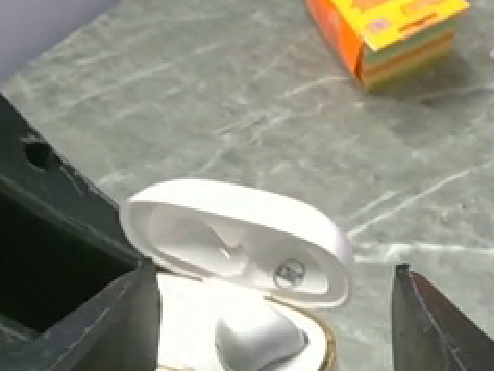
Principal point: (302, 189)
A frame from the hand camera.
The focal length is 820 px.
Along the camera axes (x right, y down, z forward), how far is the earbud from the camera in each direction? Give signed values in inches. -0.3, 1.1, 6.1
